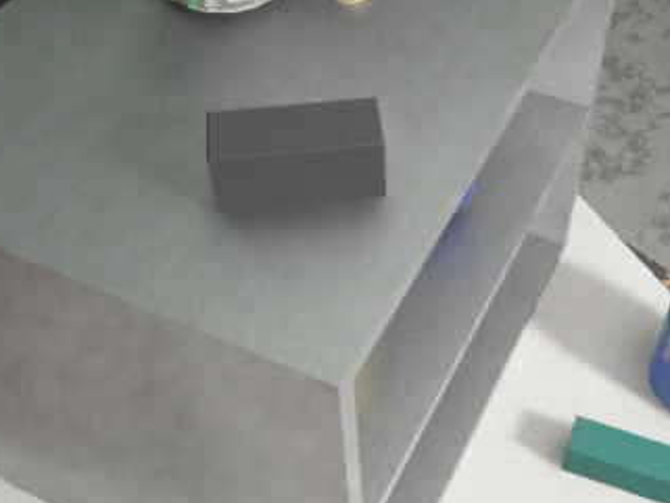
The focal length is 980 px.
The spot at pixel (17, 424) is further than the box at (295, 155) by how much?
(a) 17.3 cm
(b) 29.6 cm
(c) 10.1 cm
(d) 5.9 cm
(a) 17.3 cm
How much distance separates the camera from the spot at pixel (115, 174)?
(a) 70.0 cm
(b) 44.0 cm
(b) 44.0 cm
what's the real distance the spot at pixel (207, 30) to the block at (627, 462)
(a) 62.0 cm
(b) 23.0 cm
(c) 37.7 cm
(c) 37.7 cm
how far away is the block at (627, 462) from the camera in this shot
(a) 230.9 cm
(b) 62.6 cm
(c) 120.3 cm
(d) 443.5 cm
(b) 62.6 cm
